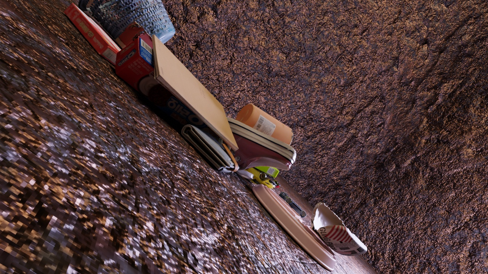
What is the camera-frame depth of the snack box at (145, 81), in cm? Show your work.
Edge pixels: (137, 37), (199, 127)
Actual size parallel to the image plane ~ 19.9 cm
Size in the image = sqrt((199 - 137)**2 + (127 - 37)**2) = 109 px
Focal length ~ 350 px
Depth = focal length * actual size / size in the image = 350 * 19.9 / 109 = 63.9 cm
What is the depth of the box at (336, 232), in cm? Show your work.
Edge pixels: (316, 204), (362, 254)
Actual size parallel to the image plane ~ 13.9 cm
Size in the image = sqrt((362 - 316)**2 + (254 - 204)**2) = 68 px
Depth = focal length * actual size / size in the image = 350 * 13.9 / 68 = 71.5 cm
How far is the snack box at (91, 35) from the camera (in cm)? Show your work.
Edge pixels: (67, 7), (115, 58)
Actual size parallel to the image plane ~ 13.0 cm
Size in the image = sqrt((115 - 67)**2 + (58 - 7)**2) = 70 px
Depth = focal length * actual size / size in the image = 350 * 13.0 / 70 = 65.0 cm
